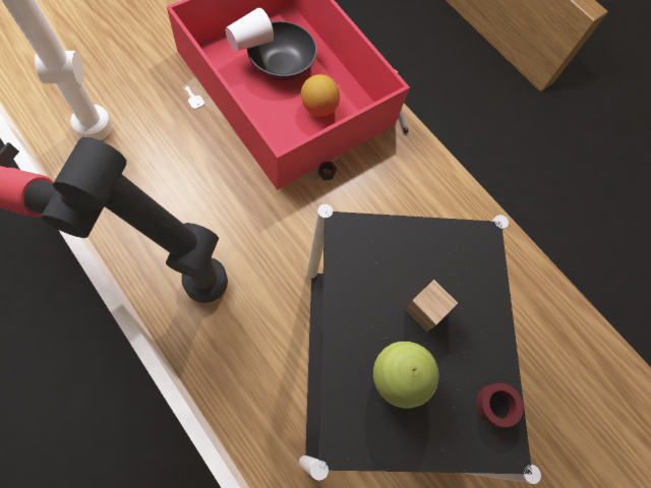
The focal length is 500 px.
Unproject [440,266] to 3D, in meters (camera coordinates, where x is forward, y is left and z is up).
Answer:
(0.653, -0.151, -0.030)

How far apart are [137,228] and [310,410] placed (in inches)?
15.92

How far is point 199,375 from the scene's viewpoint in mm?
836

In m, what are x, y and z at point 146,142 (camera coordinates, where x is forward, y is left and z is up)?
(0.992, 0.356, 0.202)

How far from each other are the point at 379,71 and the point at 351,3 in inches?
61.71

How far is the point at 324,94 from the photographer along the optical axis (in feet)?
3.219

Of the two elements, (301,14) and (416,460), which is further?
(301,14)

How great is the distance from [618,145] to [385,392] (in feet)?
7.010

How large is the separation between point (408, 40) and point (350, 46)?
140.4 centimetres

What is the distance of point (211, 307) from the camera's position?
0.881 meters

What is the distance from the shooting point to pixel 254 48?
1073mm

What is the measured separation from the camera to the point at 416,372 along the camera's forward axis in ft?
1.743

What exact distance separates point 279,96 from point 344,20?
201mm

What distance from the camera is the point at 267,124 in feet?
3.382

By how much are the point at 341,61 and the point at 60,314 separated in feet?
4.200

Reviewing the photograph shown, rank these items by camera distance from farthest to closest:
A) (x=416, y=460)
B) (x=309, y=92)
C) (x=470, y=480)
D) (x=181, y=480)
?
(x=181, y=480) > (x=309, y=92) > (x=470, y=480) > (x=416, y=460)

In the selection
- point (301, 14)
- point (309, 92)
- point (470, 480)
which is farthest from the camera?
point (301, 14)

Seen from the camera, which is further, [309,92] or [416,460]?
[309,92]

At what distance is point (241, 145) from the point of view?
101.0cm

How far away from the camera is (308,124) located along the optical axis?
3.414ft

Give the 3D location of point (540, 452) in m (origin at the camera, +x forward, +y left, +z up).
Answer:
(0.842, -0.364, -0.354)

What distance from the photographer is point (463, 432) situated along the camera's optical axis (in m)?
0.578
